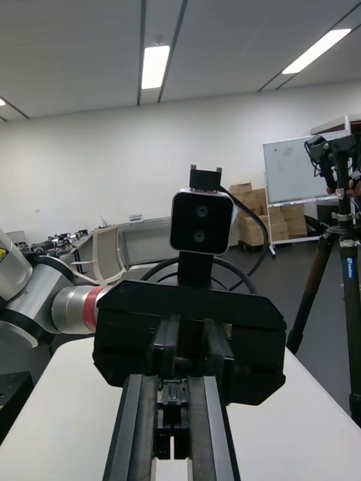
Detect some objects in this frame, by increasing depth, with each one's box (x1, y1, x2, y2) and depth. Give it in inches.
- white mesh chair: [70, 225, 126, 286], 117.4 in
- whiteboard: [263, 131, 347, 204], 173.9 in
- brown cardboard box: [269, 207, 282, 215], 187.4 in
- brown cardboard box: [281, 204, 304, 219], 189.8 in
- brown cardboard box: [287, 216, 307, 237], 190.9 in
- brown cardboard box: [230, 183, 252, 195], 191.9 in
- brown cardboard box: [252, 189, 265, 200], 191.9 in

